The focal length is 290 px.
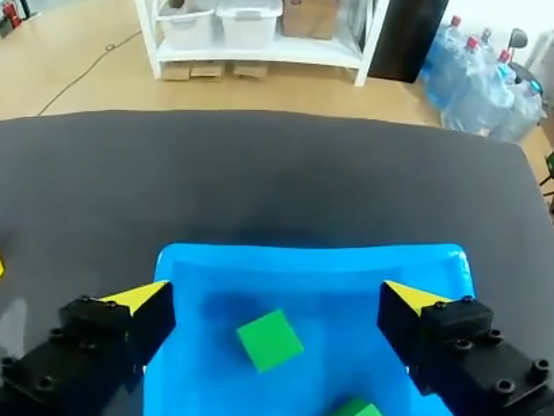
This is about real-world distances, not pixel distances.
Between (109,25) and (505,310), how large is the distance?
2753mm

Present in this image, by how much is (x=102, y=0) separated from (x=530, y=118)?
374.7cm

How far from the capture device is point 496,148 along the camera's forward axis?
0.28m

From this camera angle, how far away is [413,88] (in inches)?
56.09

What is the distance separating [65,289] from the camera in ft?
0.61

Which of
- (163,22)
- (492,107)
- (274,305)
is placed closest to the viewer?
(274,305)

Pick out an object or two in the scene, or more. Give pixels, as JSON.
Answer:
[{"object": "green cube", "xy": [270, 340]}]

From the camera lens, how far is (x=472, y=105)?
1063 millimetres

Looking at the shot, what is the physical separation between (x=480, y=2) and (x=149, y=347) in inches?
80.00

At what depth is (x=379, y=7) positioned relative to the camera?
98.9cm

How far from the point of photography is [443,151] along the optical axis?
0.894ft

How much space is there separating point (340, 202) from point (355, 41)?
1.50 metres

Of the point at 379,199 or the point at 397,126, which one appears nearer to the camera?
the point at 379,199

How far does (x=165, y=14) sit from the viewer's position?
105.4 centimetres

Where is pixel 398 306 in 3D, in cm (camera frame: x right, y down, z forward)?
(4.4, 3.7, 9.3)

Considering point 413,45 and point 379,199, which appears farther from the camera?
point 413,45

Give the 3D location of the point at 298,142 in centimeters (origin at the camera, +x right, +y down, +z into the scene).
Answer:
(2.0, -6.1, 26.3)

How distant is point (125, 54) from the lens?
1.50 metres
